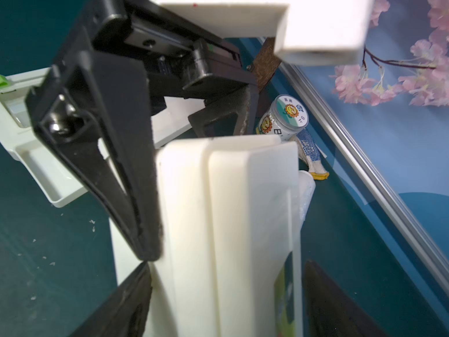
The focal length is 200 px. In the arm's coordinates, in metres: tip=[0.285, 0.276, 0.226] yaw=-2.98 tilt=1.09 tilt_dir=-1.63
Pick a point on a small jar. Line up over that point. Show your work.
Small jar: at (283, 121)
Spot straight below the gripper: (223, 278)
Offset right in the picture ≈ 0.178 m
Offset up in the picture ≈ 0.275 m
Picture right, in the arm's axes = (cos(yaw), sin(yaw)) = (cos(-2.98), sin(-2.98)) = (-0.987, -0.161)
Picture up, in the arm's axes = (-sin(yaw), cos(yaw)) = (0.161, -0.987)
Move = offset right × picture right + offset up × picture up = 0.178 × (-0.987, -0.161) + 0.275 × (0.161, -0.987) = (-0.131, -0.300) m
Target = tip + move = (0.285, 0.276) + (-0.131, -0.300) = (0.154, -0.024) m
Length of the move = √((-0.131)² + (-0.300)²) = 0.327 m
Lined up before moving (within 0.02 m)? 0.327 ≥ 0.02, so no
